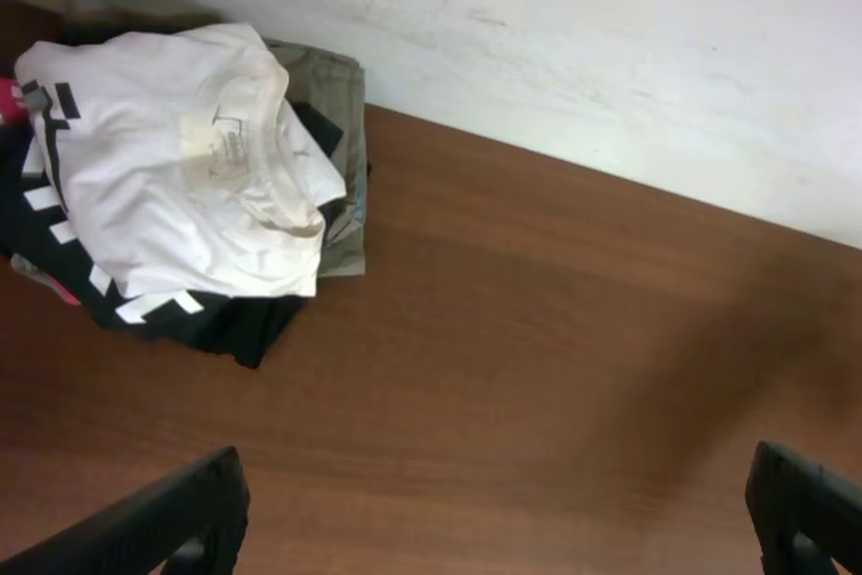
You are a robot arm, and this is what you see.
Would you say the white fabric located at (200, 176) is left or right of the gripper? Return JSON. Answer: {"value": "left"}
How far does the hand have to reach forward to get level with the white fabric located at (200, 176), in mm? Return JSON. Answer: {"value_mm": 343}
